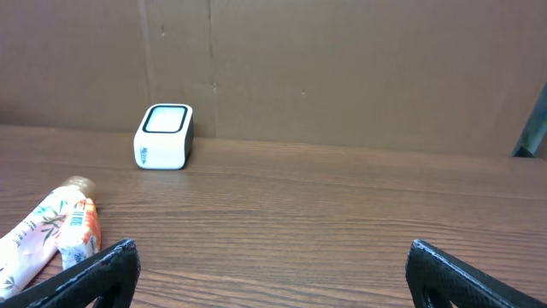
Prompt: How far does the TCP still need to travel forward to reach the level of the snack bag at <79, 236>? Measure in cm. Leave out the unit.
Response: 14.7

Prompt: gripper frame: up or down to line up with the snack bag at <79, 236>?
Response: down

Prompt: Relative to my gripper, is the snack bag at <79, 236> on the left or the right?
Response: left

